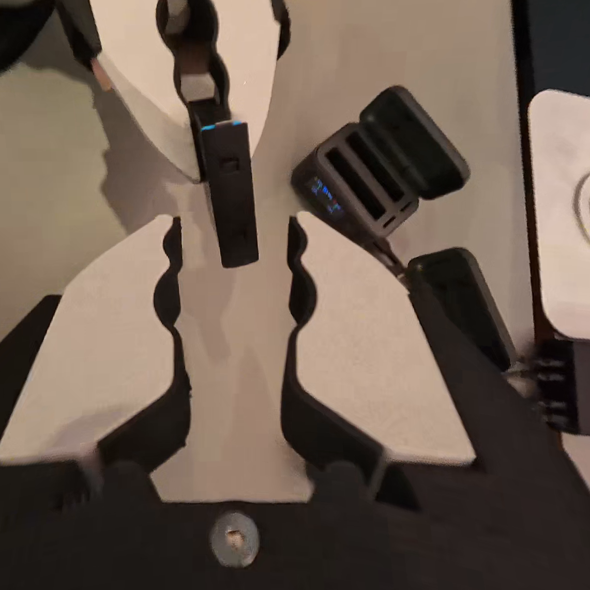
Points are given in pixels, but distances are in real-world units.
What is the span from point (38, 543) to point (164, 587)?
0.016 meters

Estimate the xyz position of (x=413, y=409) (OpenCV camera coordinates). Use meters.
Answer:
(0.019, 0.018, 0.075)

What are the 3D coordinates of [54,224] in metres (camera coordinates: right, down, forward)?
(-0.160, -0.047, 0.253)

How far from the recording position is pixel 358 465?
0.071m

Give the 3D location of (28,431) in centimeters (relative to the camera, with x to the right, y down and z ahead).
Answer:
(-4.2, 2.1, 6.3)

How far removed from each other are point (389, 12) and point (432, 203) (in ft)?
0.579

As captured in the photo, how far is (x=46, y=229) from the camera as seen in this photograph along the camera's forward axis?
0.822 ft

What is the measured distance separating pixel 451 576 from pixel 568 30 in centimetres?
54.0

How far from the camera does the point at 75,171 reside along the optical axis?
25.9 cm

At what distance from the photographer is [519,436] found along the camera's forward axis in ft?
0.241

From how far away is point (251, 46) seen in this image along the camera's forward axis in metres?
0.138

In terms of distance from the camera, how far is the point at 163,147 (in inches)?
5.50

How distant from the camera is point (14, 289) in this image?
9.55 inches

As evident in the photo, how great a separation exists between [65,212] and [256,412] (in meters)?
0.188

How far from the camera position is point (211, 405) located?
0.285 m

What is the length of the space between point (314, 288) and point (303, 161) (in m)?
0.212

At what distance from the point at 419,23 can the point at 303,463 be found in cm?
38.0

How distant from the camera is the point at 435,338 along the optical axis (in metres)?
0.088
